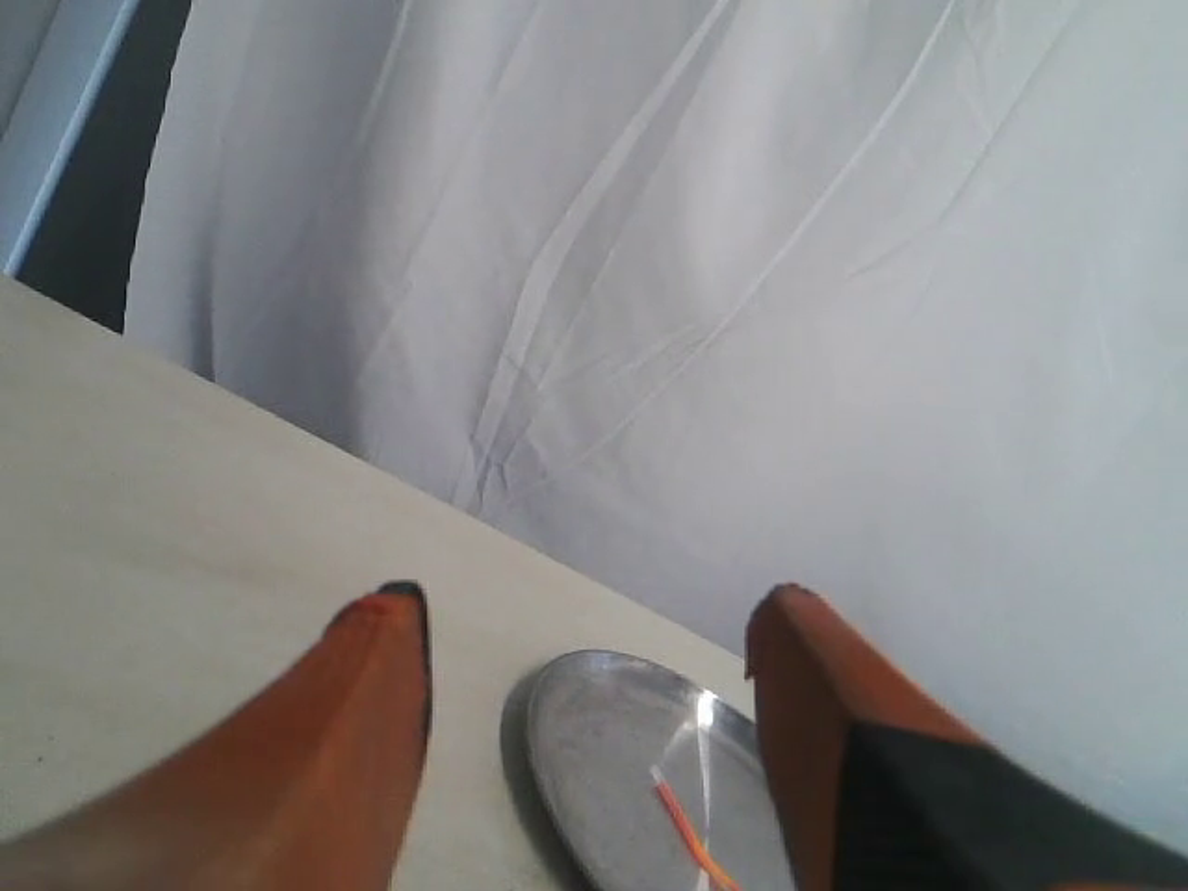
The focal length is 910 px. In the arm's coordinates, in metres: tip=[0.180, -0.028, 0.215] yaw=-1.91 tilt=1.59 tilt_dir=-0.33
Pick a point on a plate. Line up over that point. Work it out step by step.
Plate: pixel (585, 745)
Spot straight below the gripper: below the picture
Error right in the picture ≈ 0.141 m
Error up in the picture ≈ 0.306 m
Picture right, in the arm's axes = (cos(yaw), sin(yaw)) = (cos(-1.91), sin(-1.91)) = (-0.333, -0.943)
Picture up, in the arm's axes = (-sin(yaw), cos(yaw)) = (0.943, -0.333)
Move = error right × picture right + error up × picture up = 0.141 × (-0.333, -0.943) + 0.306 × (0.943, -0.333) = (0.242, -0.235) m
Goal = tip + move = (0.180, -0.028) + (0.242, -0.235) = (0.422, -0.263) m
Distance to move = √(0.242² + (-0.235)²) = 0.337 m
Lined up already (within 0.02 m)? 0.337 ≥ 0.02, so no
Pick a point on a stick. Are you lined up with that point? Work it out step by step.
Stick: pixel (682, 828)
Spot straight below the gripper: below the picture
Error right in the picture ≈ 0.201 m
Error up in the picture ≈ 0.281 m
Picture right, in the arm's axes = (cos(yaw), sin(yaw)) = (cos(-1.91), sin(-1.91)) = (-0.333, -0.943)
Picture up, in the arm's axes = (-sin(yaw), cos(yaw)) = (0.943, -0.333)
Move = error right × picture right + error up × picture up = 0.201 × (-0.333, -0.943) + 0.281 × (0.943, -0.333) = (0.198, -0.283) m
Goal = tip + move = (0.180, -0.028) + (0.198, -0.283) = (0.378, -0.311) m
Distance to move = √(0.198² + (-0.283)²) = 0.345 m
Lined up (within 0.02 m)? 0.345 ≥ 0.02, so no
